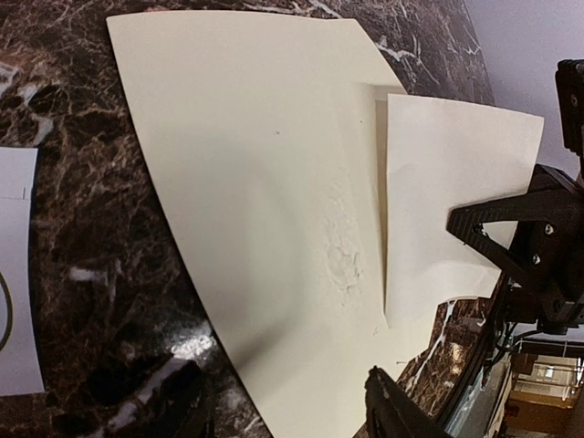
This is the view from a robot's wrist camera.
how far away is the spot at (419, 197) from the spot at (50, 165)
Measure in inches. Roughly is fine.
7
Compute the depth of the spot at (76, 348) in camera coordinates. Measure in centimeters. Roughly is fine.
7
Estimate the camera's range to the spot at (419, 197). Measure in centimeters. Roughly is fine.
17
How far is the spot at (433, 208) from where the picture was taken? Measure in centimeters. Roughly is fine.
17
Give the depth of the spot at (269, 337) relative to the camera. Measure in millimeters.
113
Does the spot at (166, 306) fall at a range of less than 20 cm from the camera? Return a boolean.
true
